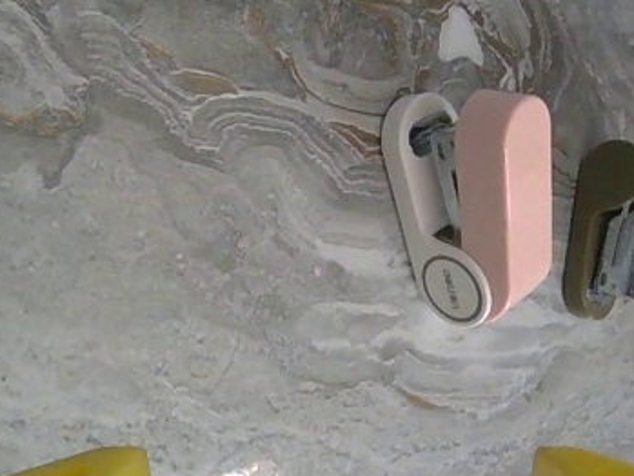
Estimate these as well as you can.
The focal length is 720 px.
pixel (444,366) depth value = 225 millimeters
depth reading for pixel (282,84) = 179 millimeters
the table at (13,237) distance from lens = 140 millimeters
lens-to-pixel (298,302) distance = 186 millimeters
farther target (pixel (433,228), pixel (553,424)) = Pixel (553,424)
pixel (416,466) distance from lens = 219 millimeters
